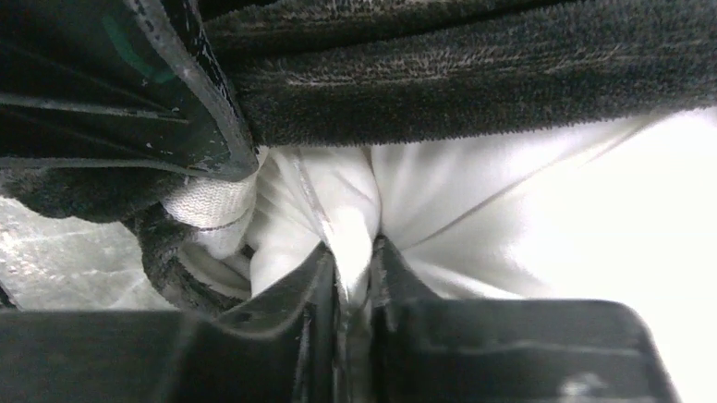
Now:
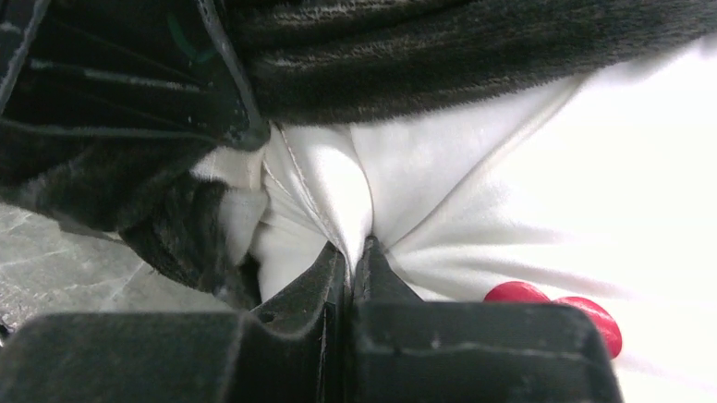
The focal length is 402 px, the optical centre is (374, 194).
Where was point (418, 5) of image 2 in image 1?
moved
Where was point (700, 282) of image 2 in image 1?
out of view
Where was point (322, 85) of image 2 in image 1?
moved
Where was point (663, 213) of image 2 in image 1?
out of view
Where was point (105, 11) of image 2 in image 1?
moved
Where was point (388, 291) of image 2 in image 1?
on the gripper
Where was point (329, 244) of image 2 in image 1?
moved
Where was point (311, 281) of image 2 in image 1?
on the gripper
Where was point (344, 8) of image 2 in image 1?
moved
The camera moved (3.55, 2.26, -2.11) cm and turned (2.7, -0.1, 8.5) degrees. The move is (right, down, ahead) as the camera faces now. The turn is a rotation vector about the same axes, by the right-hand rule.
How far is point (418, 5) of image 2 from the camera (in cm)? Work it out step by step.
Same point in image 1: it moved, so can't triangulate
Depth ~ 14.1 cm
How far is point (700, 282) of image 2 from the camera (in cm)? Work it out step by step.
Same point in image 1: out of view, so can't triangulate
Depth ~ 16.1 cm
